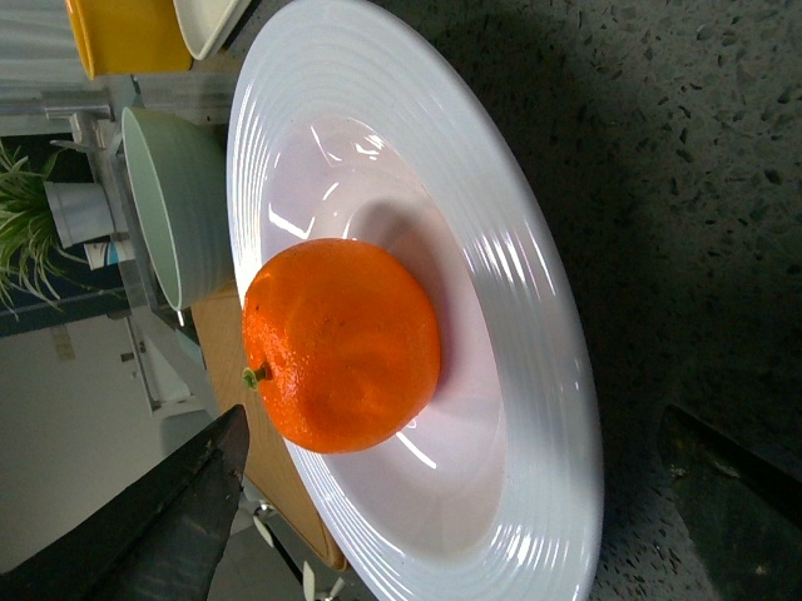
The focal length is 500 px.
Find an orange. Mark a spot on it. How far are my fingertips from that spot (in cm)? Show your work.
Where the fingertips would meet: pixel (440, 418), depth ≈ 10.0 cm
Orange: pixel (341, 337), depth ≈ 14.7 cm
Forward = object depth - fingertip depth = 14.7 - 10.0 = 4.7 cm
Right of the fingertips ≈ -2.5 cm
Down from the fingertips ≈ -1.3 cm
Straight-line distance = sqrt(forward^2 + right^2 + down^2) = sqrt(4.7^2 + (-2.5)^2 + (-1.3)^2) = 5.5 cm
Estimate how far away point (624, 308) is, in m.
0.114
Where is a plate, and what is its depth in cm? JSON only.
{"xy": [402, 500], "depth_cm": 19.4}
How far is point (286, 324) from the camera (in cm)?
14.8
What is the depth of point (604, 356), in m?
0.122
